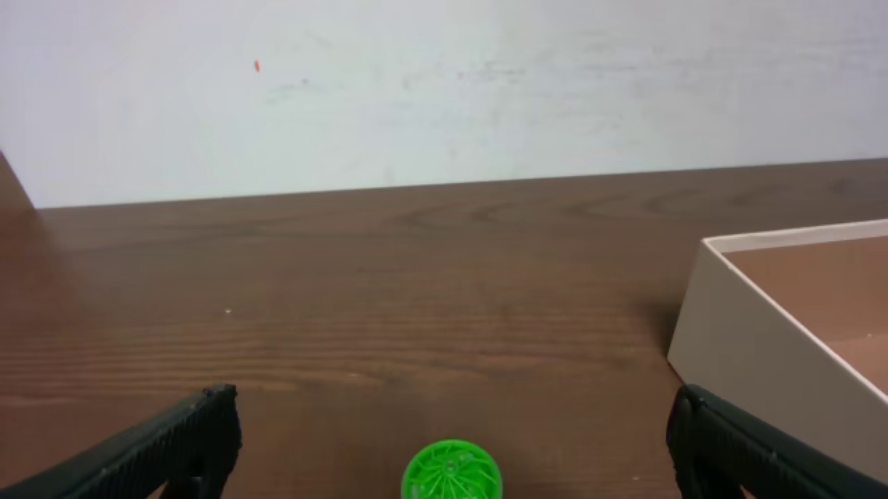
Question: Is the green round toy at [451, 471] higher or lower than the gripper's aim point in the wrist camera, and by what distance? In inches, please. Round it. Use a full sentence.
Answer: In the eye-in-hand camera, the up/down gap between the gripper's aim and the green round toy at [451, 471] is 5 inches down.

Question: Would a 9 inches advance of the TCP along its approach vector fall short of the box at [779, 345]?
Answer: no

Question: To center the gripper on the box at [779, 345], go left or right? Use a full sentence.
Answer: With the gripper as reference, the box at [779, 345] sits to the right.

Question: How far to go forward till I'm level with the green round toy at [451, 471]? In inches, please. Round it. Use a full sentence.
Answer: Projected onto the approach axis, the distance from the fingertips to the green round toy at [451, 471] comes to 3 inches.

